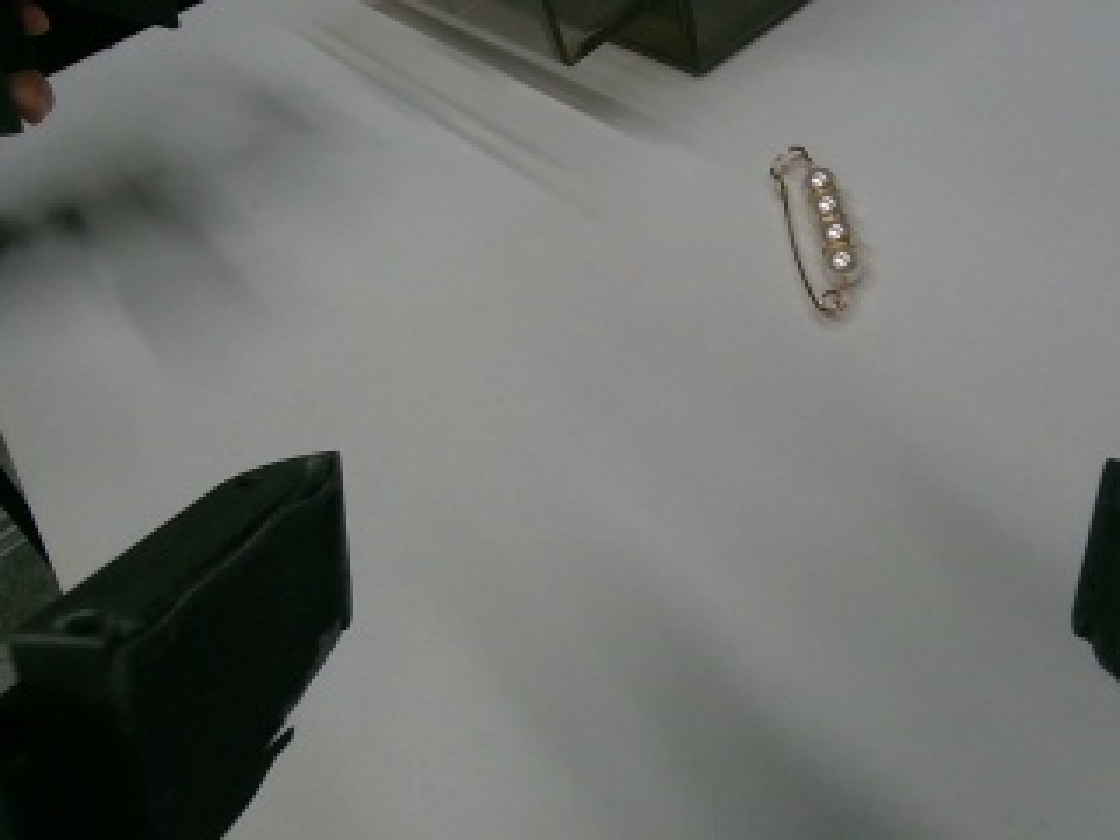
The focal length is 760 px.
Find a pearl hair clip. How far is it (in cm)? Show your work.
Location: (796, 166)
Edge pixels: (788, 240), (848, 222)
Apparent span = √((848 − 788)² + (240 − 222)²) = 63 px
Physical span ≈ 2.1 cm
Distance from the camera = focal length × physical span / apparent span = 760 × 2.1 / 63 = 25.3 cm
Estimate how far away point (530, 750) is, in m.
0.170
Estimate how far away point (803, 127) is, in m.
0.278
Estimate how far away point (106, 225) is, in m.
0.342
